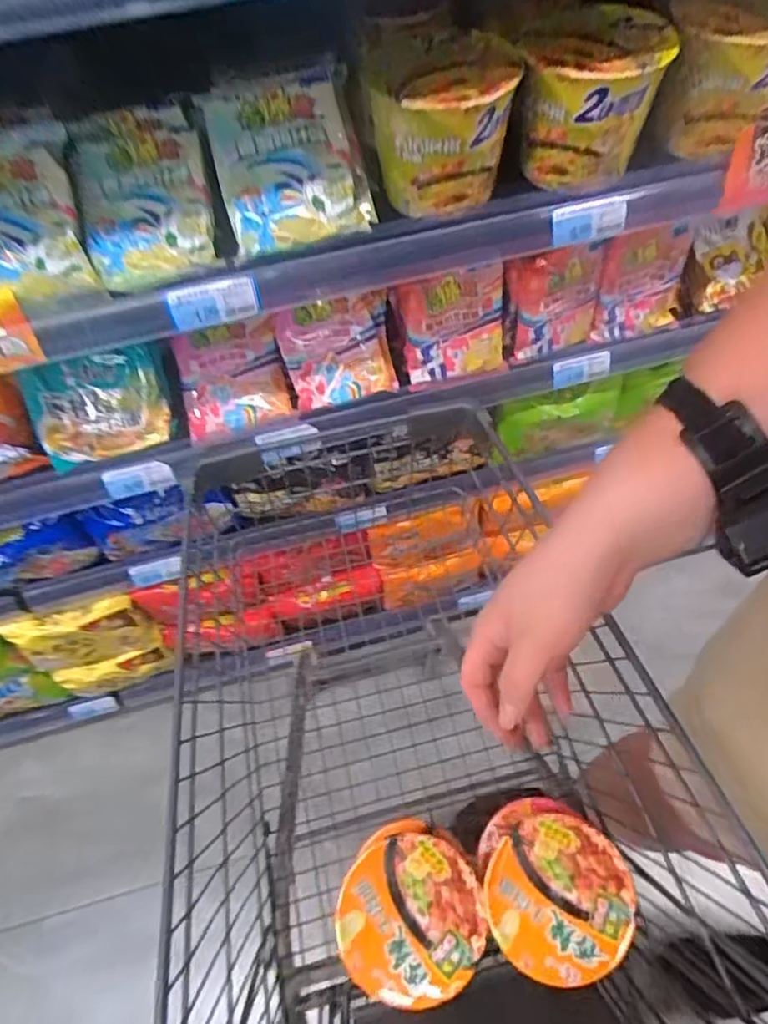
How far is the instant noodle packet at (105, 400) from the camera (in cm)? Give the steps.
Opposite edges: (31, 422), (168, 387)
Real size ≈ 16.4 cm
Size in the image = √((168 − 31)² + (422 − 387)²) = 141 px
Focal length ≈ 650 px
Distance = focal length × real size / size in the image = 650 × 16.4 / 141 = 75.6 cm
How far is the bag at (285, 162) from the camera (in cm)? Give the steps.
Opposite edges: (262, 77), (306, 246)
Real size ≈ 16.1 cm
Size in the image = √((306 − 262)² + (246 − 77)²) = 175 px
Distance = focal length × real size / size in the image = 650 × 16.1 / 175 = 59.8 cm
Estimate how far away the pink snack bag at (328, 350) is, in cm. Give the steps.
Opposite edges: (274, 336), (385, 310)
Real size ≈ 14.1 cm
Size in the image = √((385 − 274)² + (336 − 310)²) = 114 px
Distance = focal length × real size / size in the image = 650 × 14.1 / 114 = 80.4 cm
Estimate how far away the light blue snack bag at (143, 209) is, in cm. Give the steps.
Opposite edges: (125, 110), (159, 286)
Real size ≈ 17.1 cm
Size in the image = √((159 − 125)² + (286 − 110)²) = 179 px
Distance = focal length × real size / size in the image = 650 × 17.1 / 179 = 62.1 cm
